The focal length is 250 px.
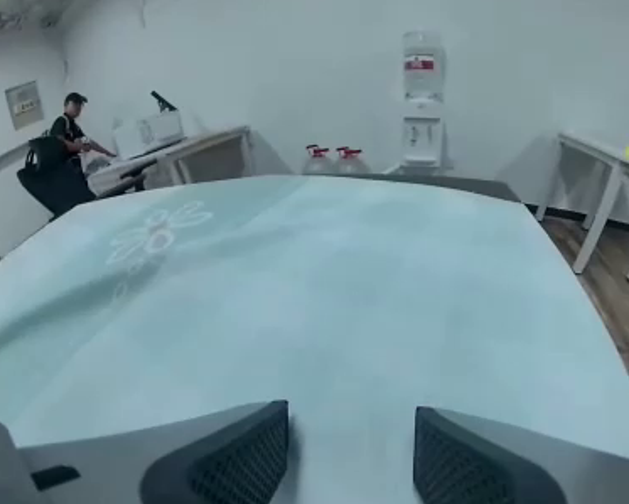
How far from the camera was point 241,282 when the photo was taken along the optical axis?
192 millimetres

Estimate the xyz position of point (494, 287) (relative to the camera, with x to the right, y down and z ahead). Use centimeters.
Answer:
(10.3, 1.8, 12.3)

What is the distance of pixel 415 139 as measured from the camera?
5.367 ft

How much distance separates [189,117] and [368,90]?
1726 millimetres

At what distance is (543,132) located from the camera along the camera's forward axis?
1412 millimetres

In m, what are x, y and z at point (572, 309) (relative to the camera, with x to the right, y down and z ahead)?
(0.167, 0.033, 0.113)

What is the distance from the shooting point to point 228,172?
2.558 metres

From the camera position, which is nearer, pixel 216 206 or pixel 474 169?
pixel 216 206

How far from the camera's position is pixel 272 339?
14.6 centimetres

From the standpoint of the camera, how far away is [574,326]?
104 millimetres

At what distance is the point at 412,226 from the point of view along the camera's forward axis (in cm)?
19.0

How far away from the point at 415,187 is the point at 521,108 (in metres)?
2.019

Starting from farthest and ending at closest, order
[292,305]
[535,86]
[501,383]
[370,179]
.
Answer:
[535,86]
[370,179]
[292,305]
[501,383]

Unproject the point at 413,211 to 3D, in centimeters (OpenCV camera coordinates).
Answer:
(8.4, -3.6, 20.9)

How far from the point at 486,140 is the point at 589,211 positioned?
1.167 m

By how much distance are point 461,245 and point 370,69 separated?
203.9 cm

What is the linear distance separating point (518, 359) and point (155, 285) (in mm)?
272

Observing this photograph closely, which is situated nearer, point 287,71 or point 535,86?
point 535,86

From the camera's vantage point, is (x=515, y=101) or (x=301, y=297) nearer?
(x=301, y=297)

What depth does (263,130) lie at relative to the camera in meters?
2.221

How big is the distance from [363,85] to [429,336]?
2.123m

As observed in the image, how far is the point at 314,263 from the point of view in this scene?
194 mm

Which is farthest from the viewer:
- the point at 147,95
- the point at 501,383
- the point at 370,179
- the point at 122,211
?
the point at 147,95
